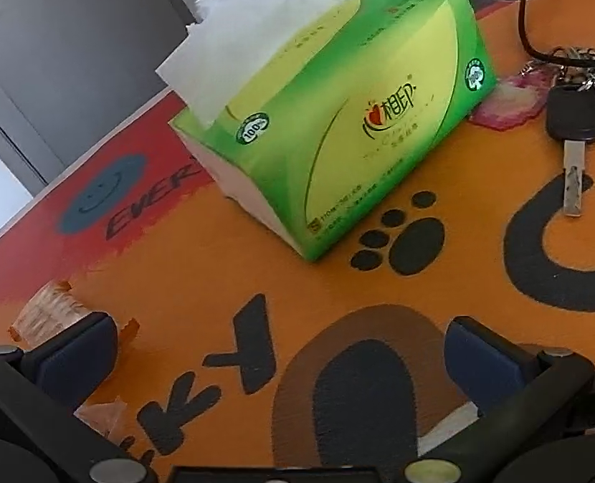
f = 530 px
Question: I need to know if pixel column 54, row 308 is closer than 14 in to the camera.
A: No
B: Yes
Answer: B

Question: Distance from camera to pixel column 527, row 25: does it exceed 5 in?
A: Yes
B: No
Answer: A

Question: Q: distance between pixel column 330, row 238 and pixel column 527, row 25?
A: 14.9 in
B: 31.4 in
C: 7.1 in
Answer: C

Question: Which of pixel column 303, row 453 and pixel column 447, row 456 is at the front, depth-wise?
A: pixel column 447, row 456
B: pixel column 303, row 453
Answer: A

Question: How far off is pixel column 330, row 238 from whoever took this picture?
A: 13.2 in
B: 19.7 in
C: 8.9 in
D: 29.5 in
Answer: C

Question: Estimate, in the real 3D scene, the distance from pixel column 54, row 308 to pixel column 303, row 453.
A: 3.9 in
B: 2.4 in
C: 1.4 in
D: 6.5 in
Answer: D

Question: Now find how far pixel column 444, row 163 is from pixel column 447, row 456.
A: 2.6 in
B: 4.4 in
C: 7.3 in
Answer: C

